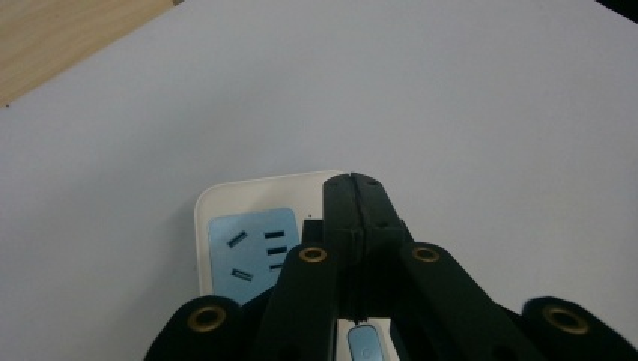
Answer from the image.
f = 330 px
Input: Give me the range from the camera to the small blue button @ (364, 345). (in cm) Roughly is fine.
Output: About 12 centimetres
Input: Let me know the depth of the power strip @ (226, 199). (in cm) Roughly is fine.
Output: About 13 centimetres
Input: Distance from the power strip @ (226, 199) to the small blue button @ (364, 345), in cm? Roughly is fine.
Output: About 8 centimetres
Input: How far back from the lens is the point at (611, 257), in cm? Roughly is fine.
Output: About 19 centimetres
Input: What is the Euclidean distance between the point at (376, 205) and the point at (218, 41), in cm? Roughly is fine.
Output: About 17 centimetres
Input: Depth estimate for the point at (104, 170), please. (in cm) Roughly is fine.
Output: About 16 centimetres
